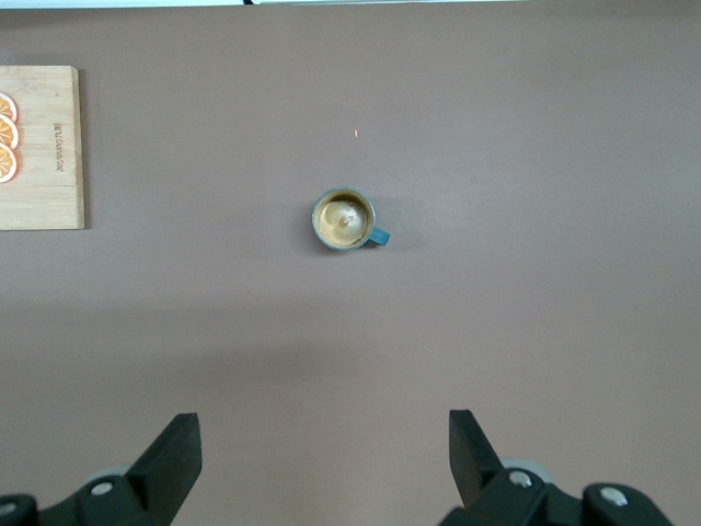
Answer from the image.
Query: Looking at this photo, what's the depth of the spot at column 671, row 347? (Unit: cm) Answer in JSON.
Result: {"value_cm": 65.4}
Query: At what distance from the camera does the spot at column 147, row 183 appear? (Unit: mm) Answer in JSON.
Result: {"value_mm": 636}
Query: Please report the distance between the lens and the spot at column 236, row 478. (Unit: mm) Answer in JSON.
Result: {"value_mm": 663}
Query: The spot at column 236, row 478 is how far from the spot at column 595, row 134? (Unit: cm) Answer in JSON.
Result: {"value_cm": 76.8}
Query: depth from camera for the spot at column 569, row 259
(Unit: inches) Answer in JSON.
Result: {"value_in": 25.4}
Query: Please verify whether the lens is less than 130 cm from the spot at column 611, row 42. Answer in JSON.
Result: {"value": true}
